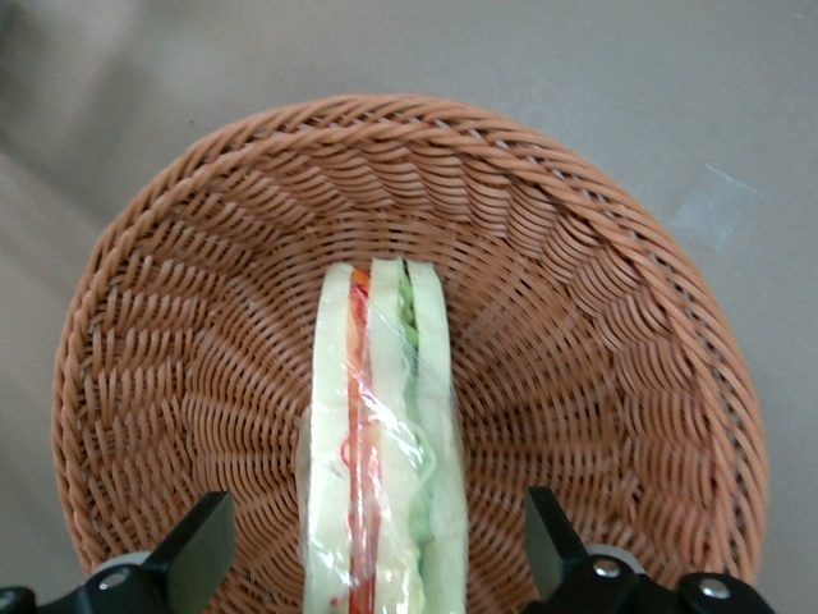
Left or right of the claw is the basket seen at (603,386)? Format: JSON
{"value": "right"}
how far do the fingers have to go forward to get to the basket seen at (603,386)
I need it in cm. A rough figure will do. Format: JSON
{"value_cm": 6}
